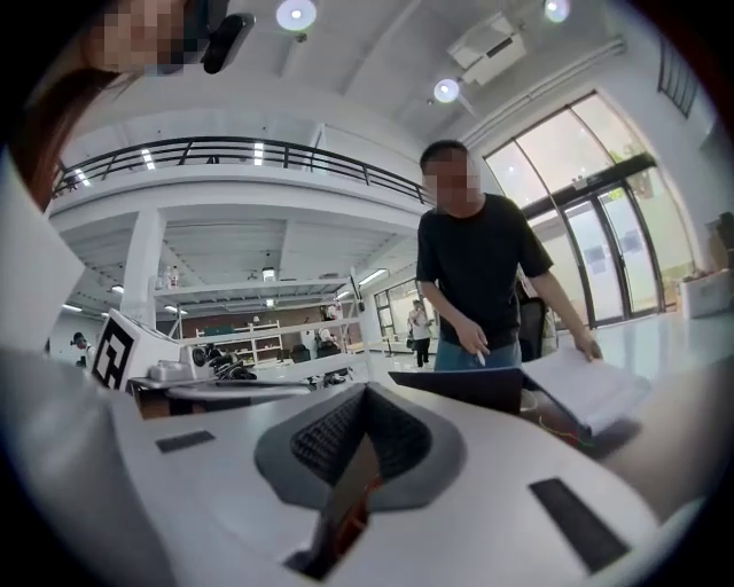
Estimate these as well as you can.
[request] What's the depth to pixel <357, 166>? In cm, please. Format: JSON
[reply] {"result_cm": 248.0}
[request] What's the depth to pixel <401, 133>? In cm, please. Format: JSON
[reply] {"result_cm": 341.3}
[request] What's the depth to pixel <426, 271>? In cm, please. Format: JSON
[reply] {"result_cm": 77.3}
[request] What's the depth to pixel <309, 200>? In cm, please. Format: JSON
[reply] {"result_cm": 162.8}
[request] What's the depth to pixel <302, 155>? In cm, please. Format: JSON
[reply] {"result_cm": 194.7}
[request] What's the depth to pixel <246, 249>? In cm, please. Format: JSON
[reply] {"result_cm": 240.3}
